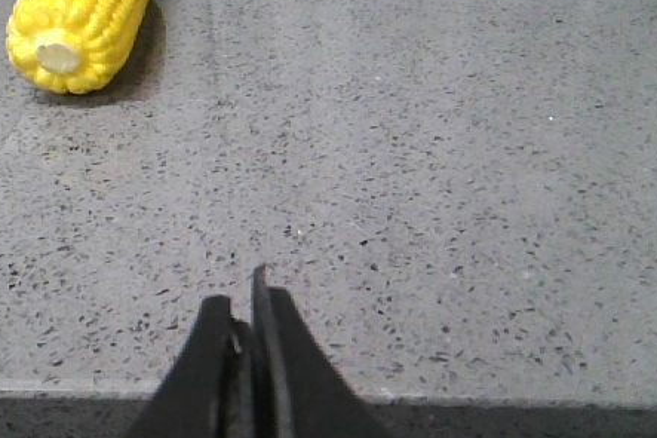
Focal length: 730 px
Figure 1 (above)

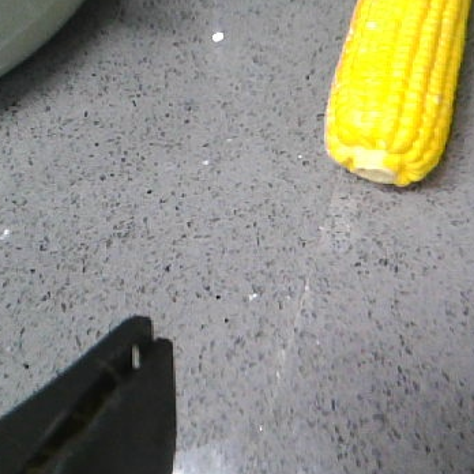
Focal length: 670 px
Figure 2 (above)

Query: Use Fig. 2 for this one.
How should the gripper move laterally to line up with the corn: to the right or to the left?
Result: right
